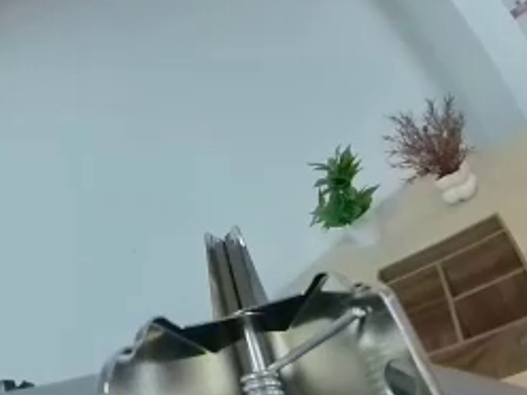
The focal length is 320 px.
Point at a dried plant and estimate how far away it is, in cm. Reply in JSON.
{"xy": [421, 145], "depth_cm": 75.8}
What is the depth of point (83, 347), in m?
0.834
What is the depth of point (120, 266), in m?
0.911
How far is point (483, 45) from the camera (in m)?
1.270
